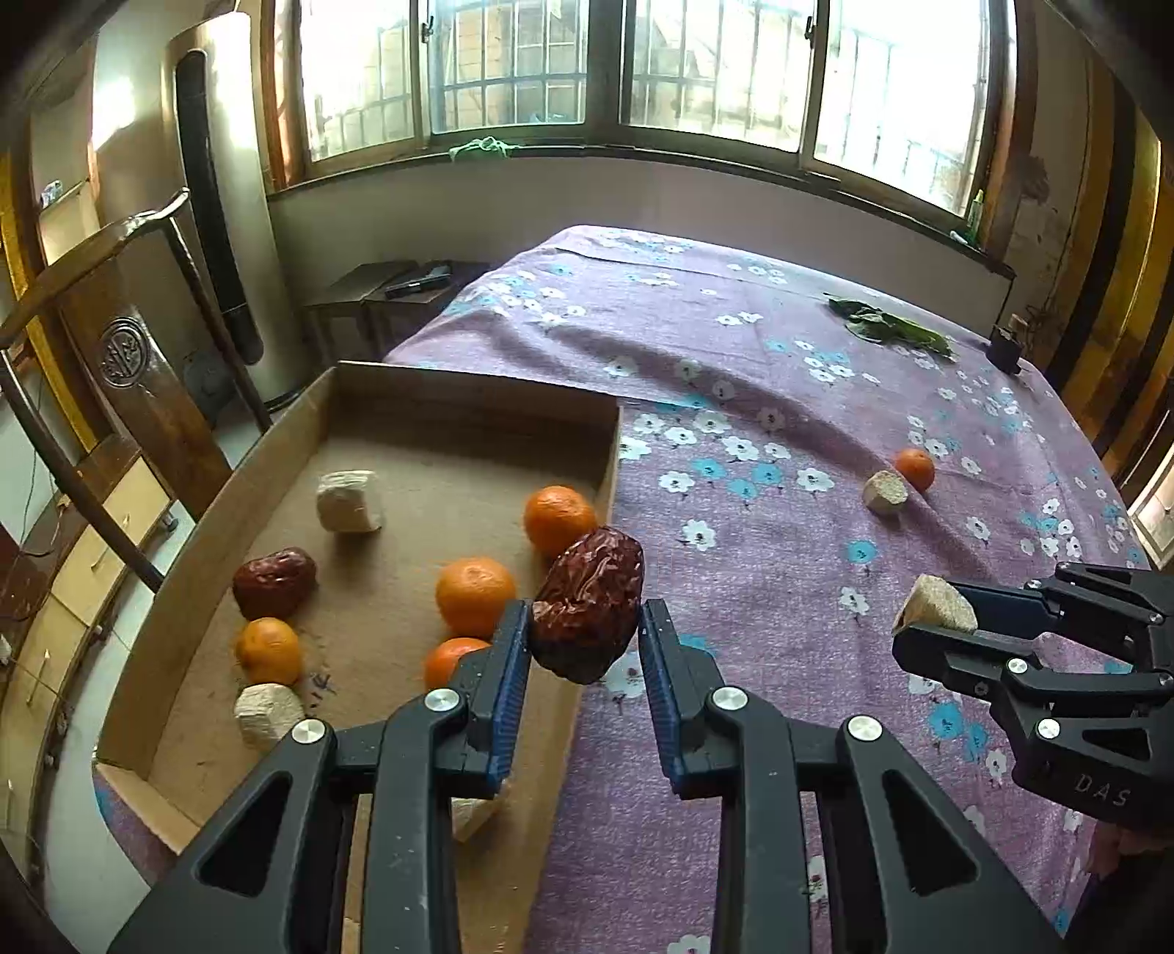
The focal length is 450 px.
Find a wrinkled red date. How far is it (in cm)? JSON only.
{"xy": [585, 610], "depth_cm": 10.8}
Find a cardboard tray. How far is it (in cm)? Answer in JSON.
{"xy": [458, 448], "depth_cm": 27.5}
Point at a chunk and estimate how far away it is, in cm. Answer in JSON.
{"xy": [348, 498], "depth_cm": 20.1}
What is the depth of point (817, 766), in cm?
6.2
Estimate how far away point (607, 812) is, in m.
0.149
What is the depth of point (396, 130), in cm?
118.3
